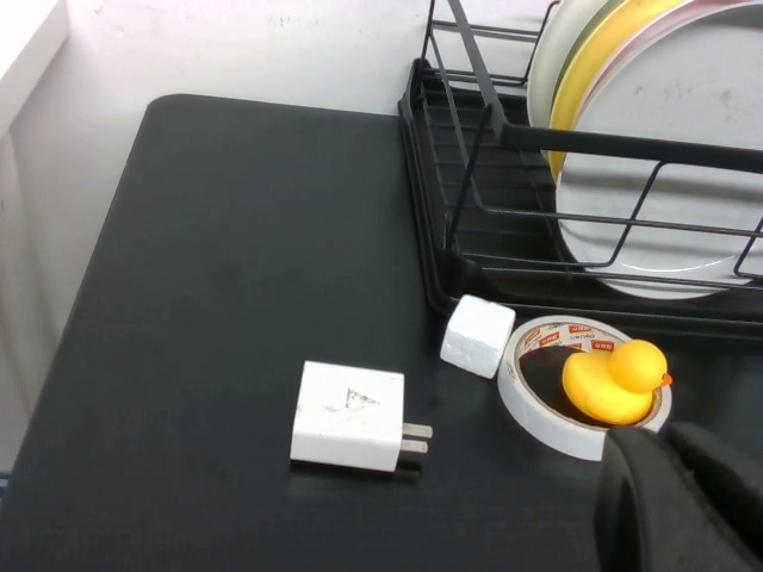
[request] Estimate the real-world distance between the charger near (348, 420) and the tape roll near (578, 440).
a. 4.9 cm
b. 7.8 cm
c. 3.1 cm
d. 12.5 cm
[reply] d.
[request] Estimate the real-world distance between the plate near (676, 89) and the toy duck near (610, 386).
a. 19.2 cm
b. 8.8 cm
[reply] a.
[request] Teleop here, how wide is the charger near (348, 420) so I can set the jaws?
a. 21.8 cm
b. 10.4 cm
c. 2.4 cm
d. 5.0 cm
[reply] d.
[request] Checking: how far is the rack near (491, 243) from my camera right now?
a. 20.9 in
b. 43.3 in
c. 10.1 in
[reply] a.
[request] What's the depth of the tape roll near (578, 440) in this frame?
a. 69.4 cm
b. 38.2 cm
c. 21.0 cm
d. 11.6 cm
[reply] b.
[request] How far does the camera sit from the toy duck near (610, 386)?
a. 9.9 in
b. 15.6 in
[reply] b.
